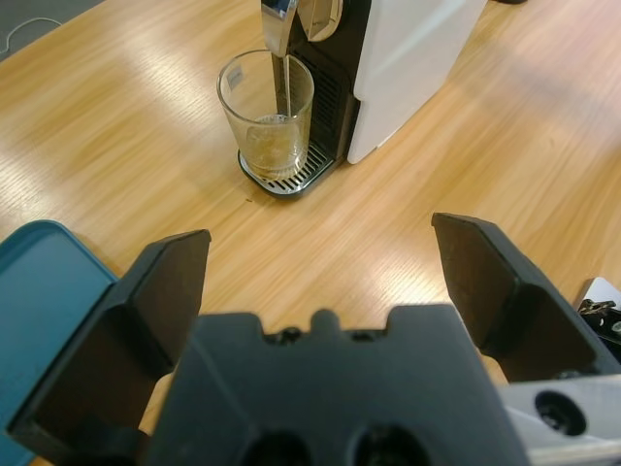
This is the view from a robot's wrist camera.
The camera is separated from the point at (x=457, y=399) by 4.3 cm.
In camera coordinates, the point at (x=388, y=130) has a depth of 32.6 cm.
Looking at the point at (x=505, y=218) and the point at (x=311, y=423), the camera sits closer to the point at (x=311, y=423).
